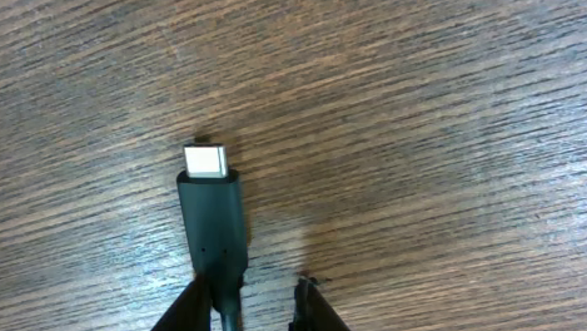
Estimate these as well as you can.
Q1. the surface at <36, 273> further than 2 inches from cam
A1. yes

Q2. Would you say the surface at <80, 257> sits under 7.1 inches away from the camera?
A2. yes

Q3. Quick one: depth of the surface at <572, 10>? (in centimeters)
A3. 7.0 centimeters

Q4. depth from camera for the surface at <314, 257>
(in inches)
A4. 3.6 inches

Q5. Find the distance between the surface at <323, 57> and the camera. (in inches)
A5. 2.8 inches

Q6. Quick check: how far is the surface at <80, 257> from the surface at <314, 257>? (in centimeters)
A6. 5.4 centimeters

